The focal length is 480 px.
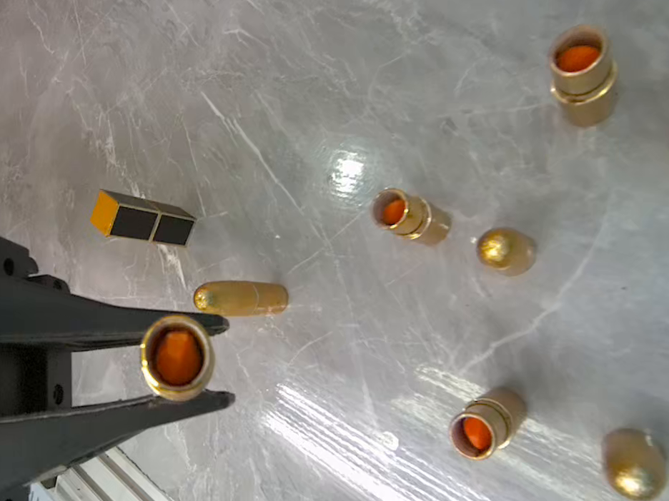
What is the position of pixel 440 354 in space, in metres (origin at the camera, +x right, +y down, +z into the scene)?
(0.050, 0.050, 0.265)

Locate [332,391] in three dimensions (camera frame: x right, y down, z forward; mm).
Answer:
(-3, 77, 287)

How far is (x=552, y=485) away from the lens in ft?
0.787

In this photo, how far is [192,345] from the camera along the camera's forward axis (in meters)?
0.117

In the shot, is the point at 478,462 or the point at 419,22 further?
the point at 419,22

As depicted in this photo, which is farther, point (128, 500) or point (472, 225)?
point (128, 500)

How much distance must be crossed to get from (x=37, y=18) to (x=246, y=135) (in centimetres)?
34.0

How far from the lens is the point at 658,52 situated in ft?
0.791

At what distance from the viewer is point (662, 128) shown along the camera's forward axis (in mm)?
238

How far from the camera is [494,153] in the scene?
263 millimetres

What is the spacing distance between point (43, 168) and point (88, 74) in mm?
106

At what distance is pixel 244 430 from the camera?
1.020 feet

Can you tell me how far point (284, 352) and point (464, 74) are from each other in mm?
172

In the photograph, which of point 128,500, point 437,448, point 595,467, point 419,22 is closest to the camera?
point 595,467

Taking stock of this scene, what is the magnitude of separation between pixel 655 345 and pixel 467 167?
0.336 ft

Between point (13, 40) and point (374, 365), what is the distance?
532 millimetres

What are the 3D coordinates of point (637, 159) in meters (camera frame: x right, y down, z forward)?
(0.117, -0.033, 0.240)

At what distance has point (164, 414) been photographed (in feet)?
0.453

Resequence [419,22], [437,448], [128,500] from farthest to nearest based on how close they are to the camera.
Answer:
[128,500] → [419,22] → [437,448]

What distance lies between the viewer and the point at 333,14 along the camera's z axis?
12.17 inches

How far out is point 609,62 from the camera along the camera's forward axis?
0.203 metres

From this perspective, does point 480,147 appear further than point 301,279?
No

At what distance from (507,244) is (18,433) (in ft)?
0.634
